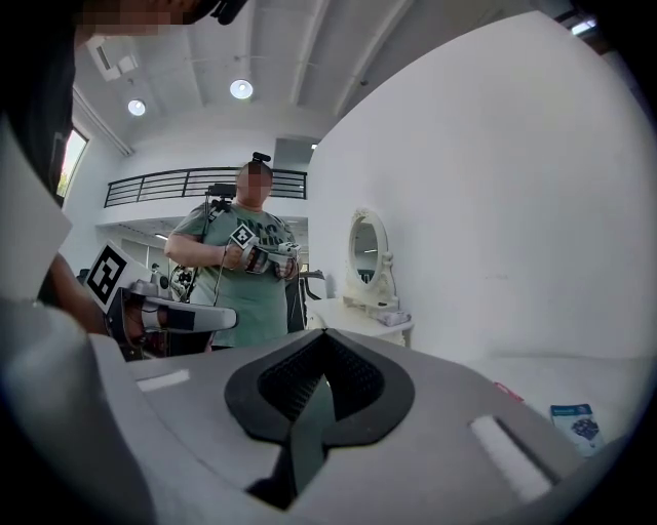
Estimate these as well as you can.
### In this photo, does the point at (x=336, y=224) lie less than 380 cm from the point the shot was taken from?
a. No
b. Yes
b. Yes

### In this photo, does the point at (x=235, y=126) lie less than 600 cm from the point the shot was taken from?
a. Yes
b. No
a. Yes

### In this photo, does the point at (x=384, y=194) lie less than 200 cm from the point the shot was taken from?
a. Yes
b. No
a. Yes

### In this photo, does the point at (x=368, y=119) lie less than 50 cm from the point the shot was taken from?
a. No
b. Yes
a. No

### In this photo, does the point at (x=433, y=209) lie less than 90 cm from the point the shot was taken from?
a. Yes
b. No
a. Yes

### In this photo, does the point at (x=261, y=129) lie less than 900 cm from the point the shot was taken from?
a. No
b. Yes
b. Yes

